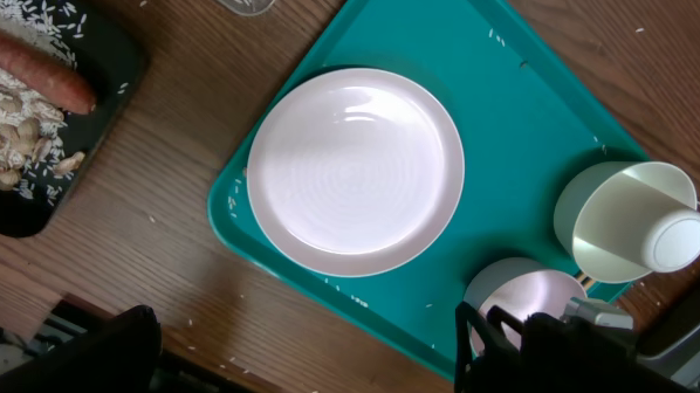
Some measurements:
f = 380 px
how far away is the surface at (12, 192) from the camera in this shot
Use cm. 30.2
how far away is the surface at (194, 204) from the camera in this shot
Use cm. 33.4
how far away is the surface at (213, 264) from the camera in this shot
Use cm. 35.6
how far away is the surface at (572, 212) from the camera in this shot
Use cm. 34.8
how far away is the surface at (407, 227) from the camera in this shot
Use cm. 36.4
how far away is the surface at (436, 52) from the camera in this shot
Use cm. 31.5
